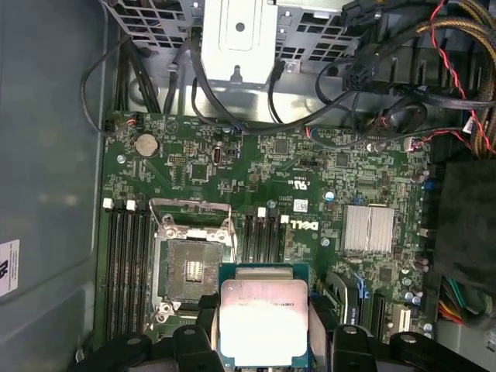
To place the green motherboard seen at <311, 171> at the square metal-framed socket, the robot would have to move it horizontally to the left in the image.
The vertical direction in the picture that takes the green motherboard seen at <311, 171> to the small flat square cpu is down.
the depth move for the small flat square cpu to reach the green motherboard seen at <311, 171>, relative to the camera, is farther
toward the small flat square cpu, the camera-relative depth direction for the square metal-framed socket: closer
Sliding the green motherboard seen at <311, 171> over to the square metal-framed socket would move it in the image in this vertical direction: down.
